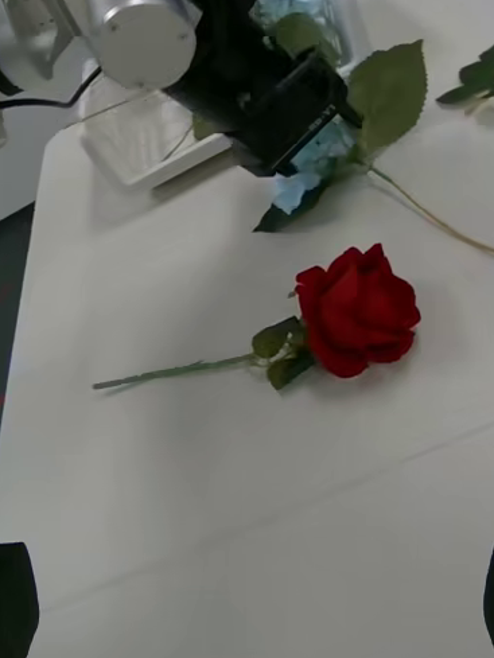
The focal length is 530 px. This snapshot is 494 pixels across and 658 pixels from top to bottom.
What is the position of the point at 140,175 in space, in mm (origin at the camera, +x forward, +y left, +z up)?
(673, 137, 199)

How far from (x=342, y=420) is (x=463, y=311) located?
0.124m

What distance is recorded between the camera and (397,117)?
0.521 meters

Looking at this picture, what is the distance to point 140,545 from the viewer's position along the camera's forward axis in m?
0.405

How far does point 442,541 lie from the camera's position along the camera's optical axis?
318mm

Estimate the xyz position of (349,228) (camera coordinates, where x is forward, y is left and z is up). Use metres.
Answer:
(0.506, -0.099, 0.098)

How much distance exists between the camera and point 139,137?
78.6 centimetres

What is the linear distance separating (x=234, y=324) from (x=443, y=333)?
0.188 metres

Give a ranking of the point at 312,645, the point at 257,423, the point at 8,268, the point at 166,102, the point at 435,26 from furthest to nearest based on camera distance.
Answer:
the point at 8,268 → the point at 166,102 → the point at 435,26 → the point at 257,423 → the point at 312,645

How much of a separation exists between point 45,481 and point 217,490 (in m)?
0.183

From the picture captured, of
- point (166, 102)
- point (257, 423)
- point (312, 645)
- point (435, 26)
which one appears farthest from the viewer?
point (166, 102)

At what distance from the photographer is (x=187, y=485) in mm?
418

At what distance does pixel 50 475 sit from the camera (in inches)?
19.20

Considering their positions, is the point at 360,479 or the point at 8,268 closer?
the point at 360,479

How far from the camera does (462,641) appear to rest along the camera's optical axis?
11.28 inches

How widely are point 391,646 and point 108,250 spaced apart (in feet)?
1.747

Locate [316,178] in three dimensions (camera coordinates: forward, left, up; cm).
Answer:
(53.3, -7.1, 15.4)

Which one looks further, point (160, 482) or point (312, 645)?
point (160, 482)

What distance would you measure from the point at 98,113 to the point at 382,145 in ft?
1.277

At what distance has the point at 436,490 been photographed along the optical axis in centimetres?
33.6

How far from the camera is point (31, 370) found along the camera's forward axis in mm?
595

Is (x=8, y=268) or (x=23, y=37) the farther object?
(x=8, y=268)

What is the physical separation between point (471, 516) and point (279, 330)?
0.613 feet
